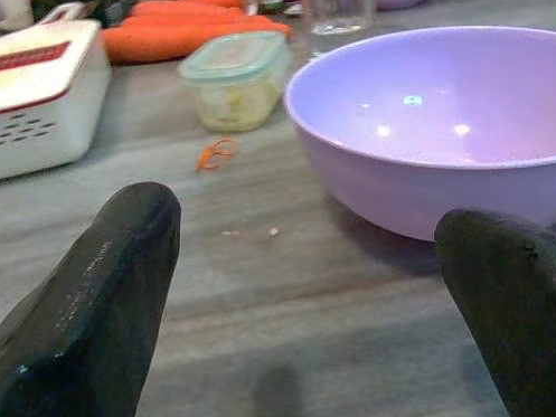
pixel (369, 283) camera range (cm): 18.7
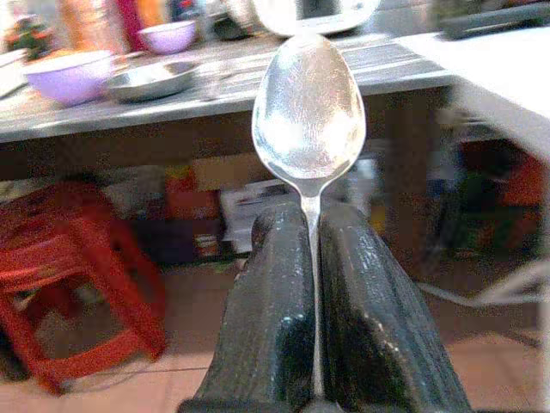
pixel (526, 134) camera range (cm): 34.5
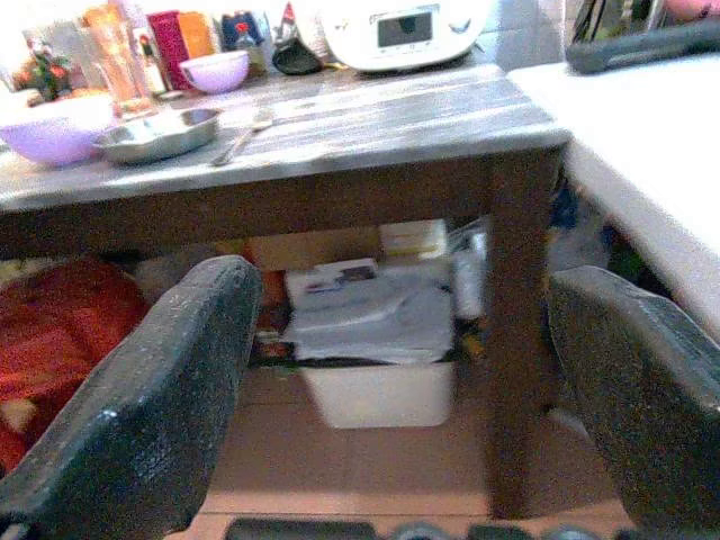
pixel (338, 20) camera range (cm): 77.0
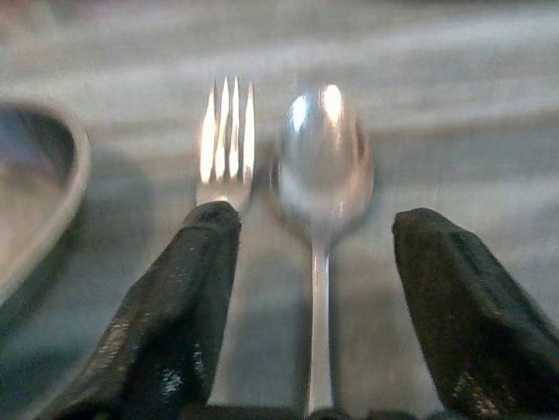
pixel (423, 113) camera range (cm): 17.1
